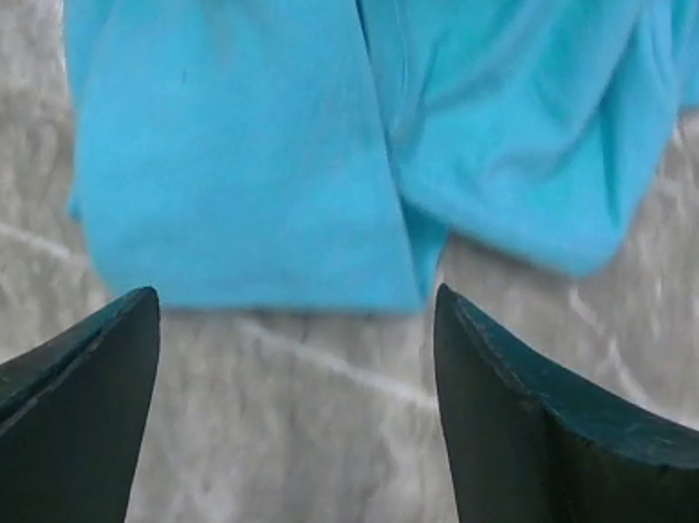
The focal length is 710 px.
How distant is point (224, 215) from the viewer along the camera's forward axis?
0.19 meters

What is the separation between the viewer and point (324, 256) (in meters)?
0.20

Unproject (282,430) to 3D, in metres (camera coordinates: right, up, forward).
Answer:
(-0.023, -0.057, 0.244)

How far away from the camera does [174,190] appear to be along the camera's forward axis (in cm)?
19.0

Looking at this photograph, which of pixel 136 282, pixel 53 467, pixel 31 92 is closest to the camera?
pixel 53 467

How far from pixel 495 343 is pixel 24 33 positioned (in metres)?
0.19

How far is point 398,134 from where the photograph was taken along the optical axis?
7.96 inches

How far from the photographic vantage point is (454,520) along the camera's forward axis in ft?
0.83

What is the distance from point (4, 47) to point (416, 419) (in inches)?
7.34

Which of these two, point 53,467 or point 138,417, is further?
point 138,417

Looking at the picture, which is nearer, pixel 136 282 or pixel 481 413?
pixel 481 413

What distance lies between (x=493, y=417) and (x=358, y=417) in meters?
0.15

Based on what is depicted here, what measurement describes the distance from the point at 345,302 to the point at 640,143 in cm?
10.2

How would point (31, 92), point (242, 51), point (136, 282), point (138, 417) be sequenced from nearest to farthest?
1. point (138, 417)
2. point (242, 51)
3. point (136, 282)
4. point (31, 92)

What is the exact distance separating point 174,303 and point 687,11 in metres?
0.18

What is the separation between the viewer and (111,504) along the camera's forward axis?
0.12m

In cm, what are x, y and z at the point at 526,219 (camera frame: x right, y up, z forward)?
(5.4, 1.3, 21.8)

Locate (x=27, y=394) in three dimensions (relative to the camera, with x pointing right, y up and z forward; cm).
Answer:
(-4.1, -1.7, 9.0)

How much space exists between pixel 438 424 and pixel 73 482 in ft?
0.54

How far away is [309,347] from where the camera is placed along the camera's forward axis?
0.24 meters

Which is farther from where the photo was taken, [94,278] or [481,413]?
[94,278]

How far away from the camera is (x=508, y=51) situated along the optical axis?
0.21 meters

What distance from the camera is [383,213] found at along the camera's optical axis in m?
0.20
